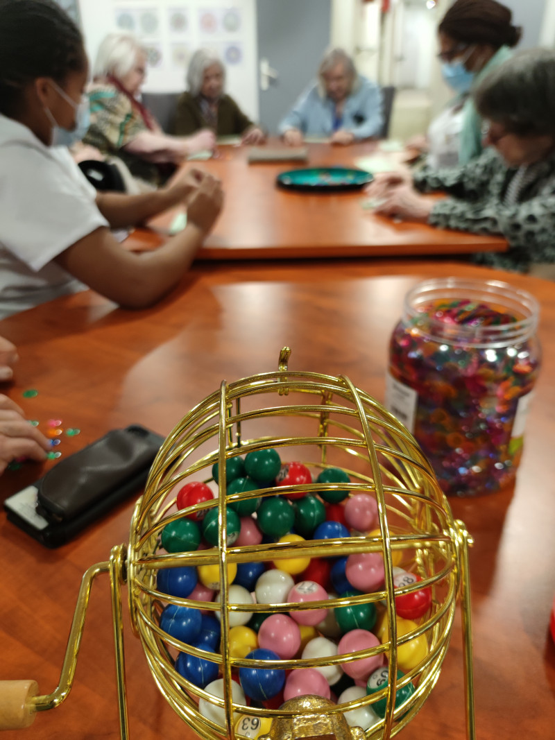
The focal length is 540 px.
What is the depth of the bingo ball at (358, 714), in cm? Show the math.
Opposite edges: (347, 688), (367, 729)
True size: about 2.6 cm
Size in pixels = sqrt((367 - 347)^2 + (729 - 688)^2) = 46 px
Depth = focal length * true size / size in pixels = 540 * 2.6 / 46 = 30.5 cm
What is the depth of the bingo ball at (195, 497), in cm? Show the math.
Opposite edges: (204, 483), (187, 517)
True size: about 2.7 cm
Size in pixels = sqrt((204 - 187)^2 + (517 - 483)^2) = 38 px
Depth = focal length * true size / size in pixels = 540 * 2.7 / 38 = 38.4 cm
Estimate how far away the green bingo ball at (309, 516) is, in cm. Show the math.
Opposite edges: (308, 494), (308, 538)
True size: about 3.0 cm
Size in pixels = 538 - 494 = 44 px
Depth = focal length * true size / size in pixels = 540 * 3.0 / 44 = 36.8 cm
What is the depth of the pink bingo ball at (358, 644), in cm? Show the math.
Opposite edges: (365, 630), (365, 682)
True size: about 3.0 cm
Size in pixels = 682 - 630 = 52 px
Depth = focal length * true size / size in pixels = 540 * 3.0 / 52 = 31.2 cm
